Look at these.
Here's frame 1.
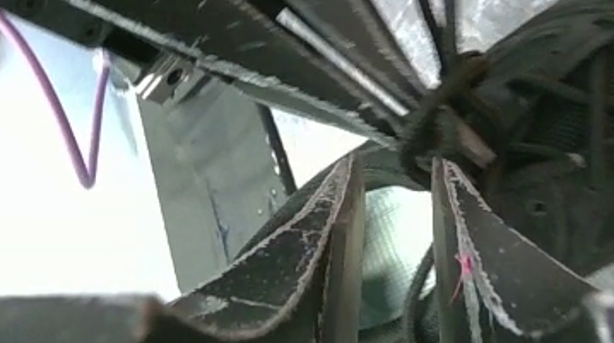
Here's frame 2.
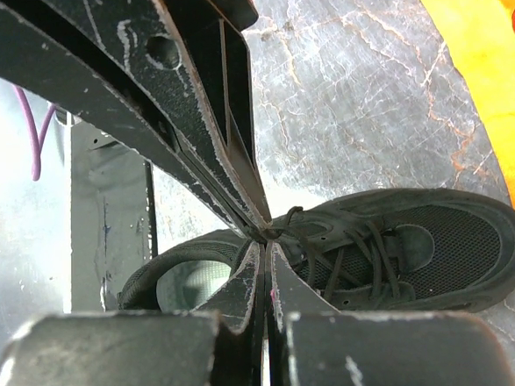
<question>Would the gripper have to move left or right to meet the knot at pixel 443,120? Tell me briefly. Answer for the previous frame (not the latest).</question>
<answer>Easy: right.</answer>
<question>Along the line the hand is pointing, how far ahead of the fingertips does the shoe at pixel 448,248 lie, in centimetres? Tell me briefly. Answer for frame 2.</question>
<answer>Approximately 3.0 centimetres.</answer>
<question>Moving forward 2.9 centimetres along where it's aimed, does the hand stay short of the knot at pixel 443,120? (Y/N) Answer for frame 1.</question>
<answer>N.</answer>
